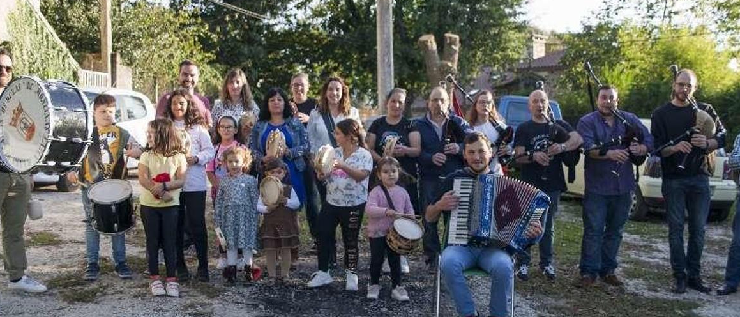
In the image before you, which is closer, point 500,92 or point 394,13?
point 394,13

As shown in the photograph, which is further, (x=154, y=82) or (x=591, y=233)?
(x=154, y=82)

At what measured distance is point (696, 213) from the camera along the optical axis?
252 inches

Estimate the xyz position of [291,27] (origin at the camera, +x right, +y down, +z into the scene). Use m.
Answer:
(-3.20, -5.33, 28.90)

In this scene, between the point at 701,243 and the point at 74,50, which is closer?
the point at 701,243

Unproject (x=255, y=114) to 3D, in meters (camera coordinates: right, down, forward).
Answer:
(-1.10, -0.43, 6.79)

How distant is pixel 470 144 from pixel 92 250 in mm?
3408

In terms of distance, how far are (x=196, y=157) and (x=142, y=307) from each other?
1.29 meters

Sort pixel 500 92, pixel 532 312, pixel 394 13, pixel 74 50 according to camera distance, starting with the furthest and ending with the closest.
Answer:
pixel 500 92
pixel 394 13
pixel 74 50
pixel 532 312

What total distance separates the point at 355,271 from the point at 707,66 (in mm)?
20684

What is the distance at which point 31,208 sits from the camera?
570 centimetres

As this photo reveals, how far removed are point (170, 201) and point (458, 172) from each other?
2348 millimetres

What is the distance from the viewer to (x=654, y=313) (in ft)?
19.0

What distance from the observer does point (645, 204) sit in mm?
10486

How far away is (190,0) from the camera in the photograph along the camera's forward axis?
26727mm

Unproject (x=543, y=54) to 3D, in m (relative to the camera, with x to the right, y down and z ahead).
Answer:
(13.05, -7.88, 53.16)

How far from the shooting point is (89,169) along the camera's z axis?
6058 millimetres

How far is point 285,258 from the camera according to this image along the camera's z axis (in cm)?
618

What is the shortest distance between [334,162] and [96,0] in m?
19.1

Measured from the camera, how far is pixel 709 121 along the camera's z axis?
6.25 meters

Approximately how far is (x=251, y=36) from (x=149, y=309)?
74.3 feet

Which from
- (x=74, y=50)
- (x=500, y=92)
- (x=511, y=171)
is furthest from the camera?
(x=500, y=92)

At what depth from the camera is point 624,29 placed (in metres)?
28.1
